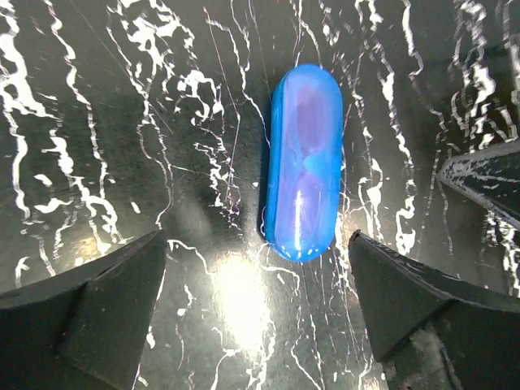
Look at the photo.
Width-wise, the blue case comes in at 60 millimeters.
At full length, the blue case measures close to 160 millimeters.
